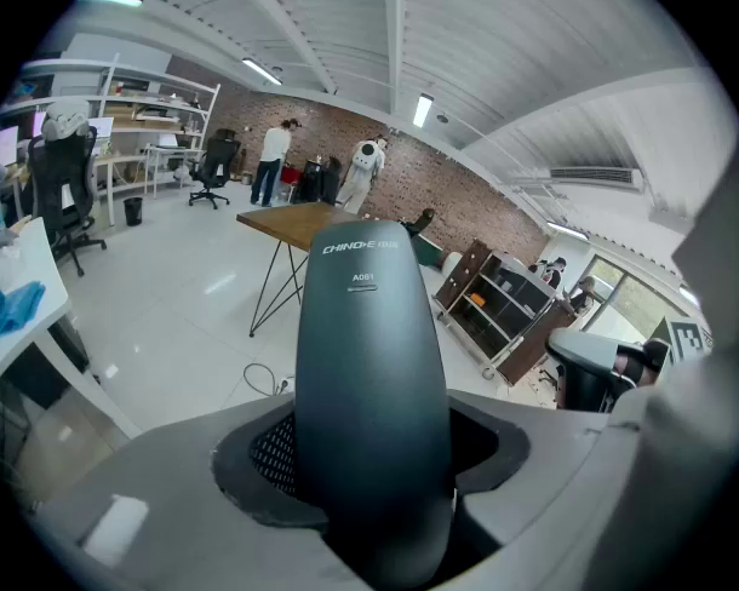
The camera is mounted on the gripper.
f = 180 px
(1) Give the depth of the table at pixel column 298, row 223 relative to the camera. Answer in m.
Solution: 0.70 m
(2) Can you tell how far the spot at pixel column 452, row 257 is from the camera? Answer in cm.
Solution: 369 cm
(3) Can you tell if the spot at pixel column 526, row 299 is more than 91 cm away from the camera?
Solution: Yes
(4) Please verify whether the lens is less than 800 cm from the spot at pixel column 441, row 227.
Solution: Yes
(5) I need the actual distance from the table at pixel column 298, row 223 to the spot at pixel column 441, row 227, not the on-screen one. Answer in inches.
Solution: 145 in
